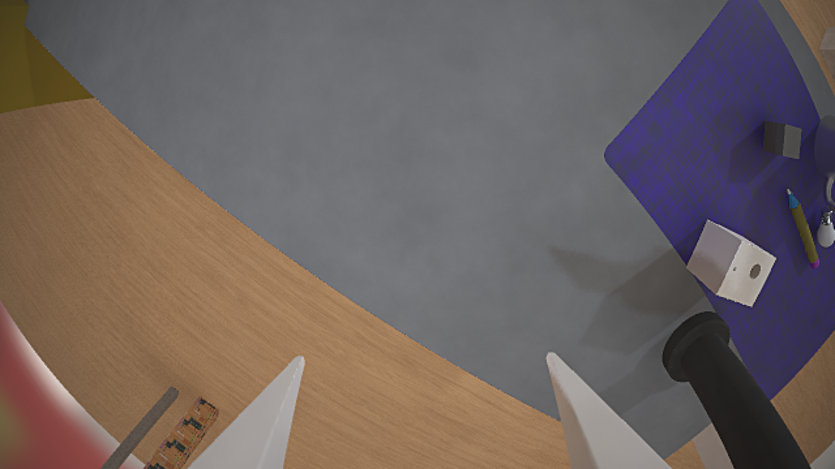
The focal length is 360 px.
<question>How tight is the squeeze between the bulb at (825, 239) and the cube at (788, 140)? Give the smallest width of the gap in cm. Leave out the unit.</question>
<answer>11.6</answer>
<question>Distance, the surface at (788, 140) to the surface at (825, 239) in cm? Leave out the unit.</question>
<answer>16.9</answer>
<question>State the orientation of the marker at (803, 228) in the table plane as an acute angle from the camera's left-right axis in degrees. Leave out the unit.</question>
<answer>38</answer>
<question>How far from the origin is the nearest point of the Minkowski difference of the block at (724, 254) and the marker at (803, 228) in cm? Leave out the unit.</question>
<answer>7.8</answer>
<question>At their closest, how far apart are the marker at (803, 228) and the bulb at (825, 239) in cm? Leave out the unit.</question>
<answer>0.9</answer>
